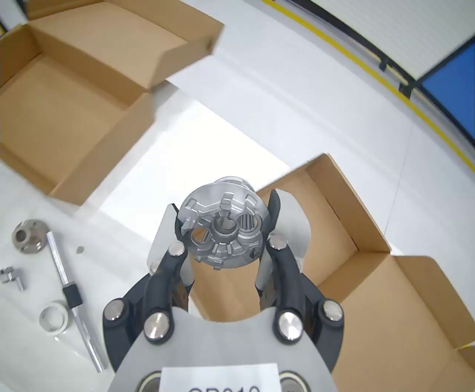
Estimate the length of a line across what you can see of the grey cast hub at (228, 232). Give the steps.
Actual size ~ 5.4 cm
Opposite edges: (208, 184), (242, 266)
Apparent size = sqrt((242 - 208)**2 + (266 - 184)**2) = 89 px
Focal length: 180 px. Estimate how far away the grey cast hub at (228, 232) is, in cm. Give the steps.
Depth = focal length * actual size / apparent size = 180 * 5.4 / 89 = 10.9 cm
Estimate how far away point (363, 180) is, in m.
1.00
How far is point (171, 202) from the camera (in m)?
0.31
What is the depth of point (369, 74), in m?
1.23
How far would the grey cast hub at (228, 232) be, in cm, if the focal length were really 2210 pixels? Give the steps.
Depth = focal length * actual size / apparent size = 2210 * 5.4 / 89 = 134.1 cm
